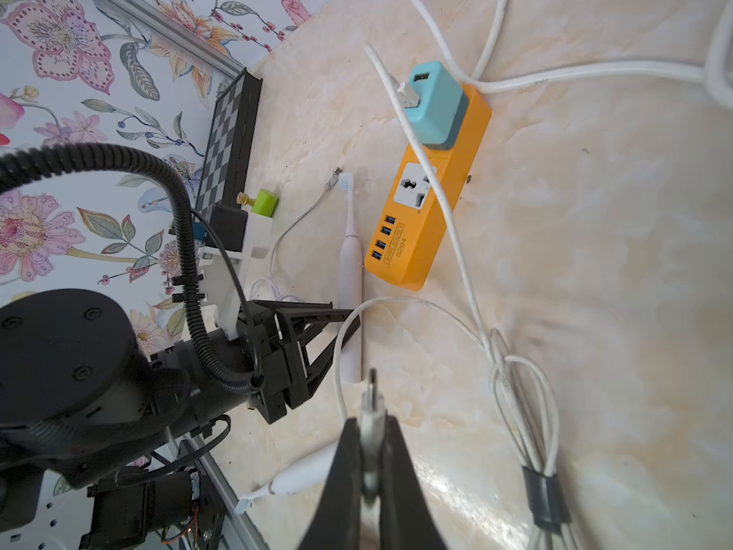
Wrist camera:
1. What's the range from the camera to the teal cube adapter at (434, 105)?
21 centimetres
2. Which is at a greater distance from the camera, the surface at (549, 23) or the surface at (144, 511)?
The surface at (144, 511)
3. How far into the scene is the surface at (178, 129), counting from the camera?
71 centimetres
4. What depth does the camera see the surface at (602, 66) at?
19 centimetres
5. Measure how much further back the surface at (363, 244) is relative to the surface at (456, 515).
11 centimetres
